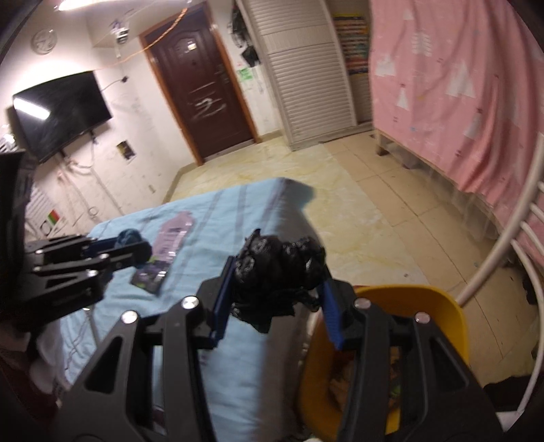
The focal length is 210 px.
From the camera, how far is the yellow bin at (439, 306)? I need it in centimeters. 20.2 centimeters
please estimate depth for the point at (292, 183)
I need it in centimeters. 32.7 centimeters
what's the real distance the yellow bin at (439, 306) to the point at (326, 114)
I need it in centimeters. 204.0 centimeters
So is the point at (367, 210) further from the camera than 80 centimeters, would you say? Yep
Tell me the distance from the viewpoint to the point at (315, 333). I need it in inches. 9.1 inches
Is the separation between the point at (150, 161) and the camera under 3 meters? Yep
